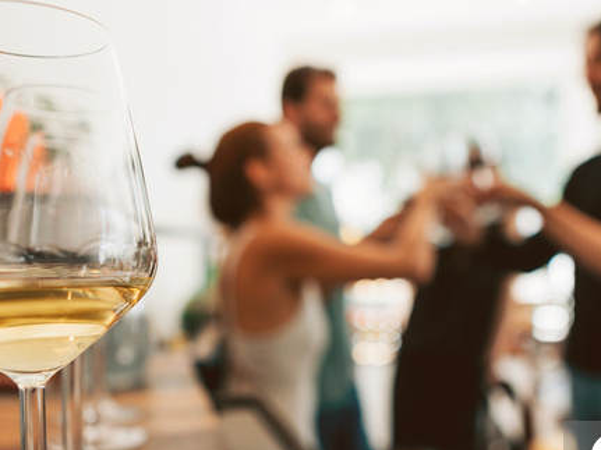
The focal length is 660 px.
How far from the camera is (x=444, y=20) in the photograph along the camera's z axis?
215 inches

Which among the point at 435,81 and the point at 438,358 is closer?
the point at 438,358

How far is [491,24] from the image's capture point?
5549mm

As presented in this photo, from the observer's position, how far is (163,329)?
2.31m

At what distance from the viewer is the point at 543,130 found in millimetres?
6264

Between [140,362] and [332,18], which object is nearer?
[140,362]

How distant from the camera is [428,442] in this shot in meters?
2.33

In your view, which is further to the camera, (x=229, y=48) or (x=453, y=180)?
(x=229, y=48)

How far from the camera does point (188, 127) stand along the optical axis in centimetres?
328

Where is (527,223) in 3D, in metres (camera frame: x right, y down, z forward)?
(1.65, -0.01, 4.71)

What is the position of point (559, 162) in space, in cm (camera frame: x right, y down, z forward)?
(247, -60, 617)

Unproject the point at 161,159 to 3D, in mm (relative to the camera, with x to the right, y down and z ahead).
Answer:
(-602, -282, 2927)

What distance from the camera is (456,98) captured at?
6.39 m

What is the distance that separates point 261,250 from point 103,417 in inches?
29.4

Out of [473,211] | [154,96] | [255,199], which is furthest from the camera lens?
[154,96]

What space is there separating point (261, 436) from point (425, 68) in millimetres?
5400

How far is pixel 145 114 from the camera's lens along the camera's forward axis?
265 cm

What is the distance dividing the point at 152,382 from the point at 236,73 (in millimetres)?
3348

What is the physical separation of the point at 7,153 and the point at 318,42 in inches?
228

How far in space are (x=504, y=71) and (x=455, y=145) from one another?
4479 mm

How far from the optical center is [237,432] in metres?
1.14

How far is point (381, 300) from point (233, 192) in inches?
170

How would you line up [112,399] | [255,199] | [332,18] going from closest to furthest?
[112,399]
[255,199]
[332,18]
